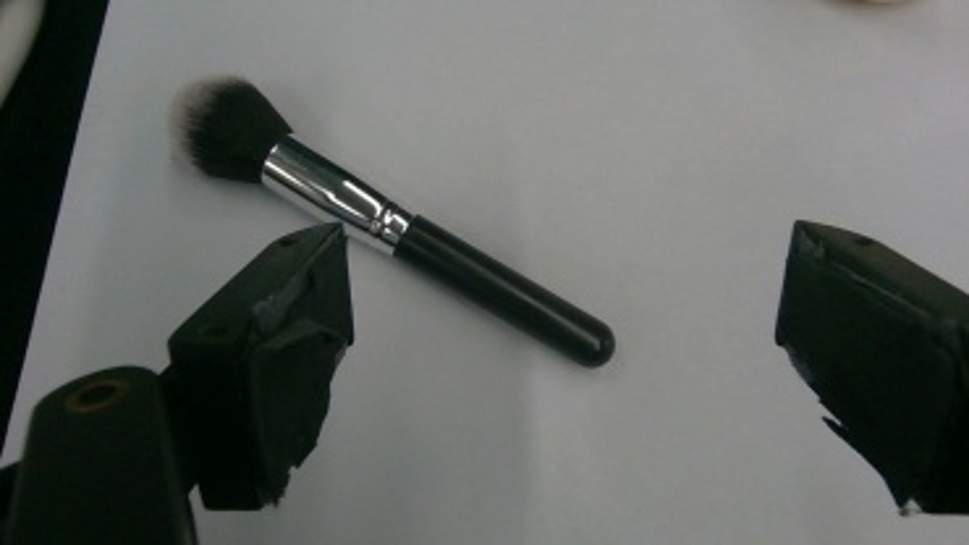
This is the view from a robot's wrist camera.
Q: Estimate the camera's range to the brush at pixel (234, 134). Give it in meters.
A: 0.185 meters
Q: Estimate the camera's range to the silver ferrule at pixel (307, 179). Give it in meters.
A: 0.187 meters
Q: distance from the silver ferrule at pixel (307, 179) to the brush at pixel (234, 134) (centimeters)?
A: 2.8 centimeters
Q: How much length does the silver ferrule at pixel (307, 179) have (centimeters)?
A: 5.1 centimeters
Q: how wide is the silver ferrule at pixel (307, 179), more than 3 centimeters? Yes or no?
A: no
